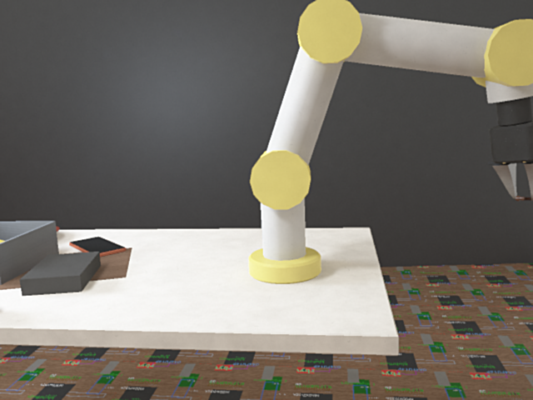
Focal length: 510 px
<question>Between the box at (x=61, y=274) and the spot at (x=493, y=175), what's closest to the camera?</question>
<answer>the box at (x=61, y=274)</answer>
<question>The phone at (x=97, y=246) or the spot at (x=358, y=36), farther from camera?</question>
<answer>the phone at (x=97, y=246)</answer>
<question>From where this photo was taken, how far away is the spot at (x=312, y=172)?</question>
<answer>136 inches</answer>
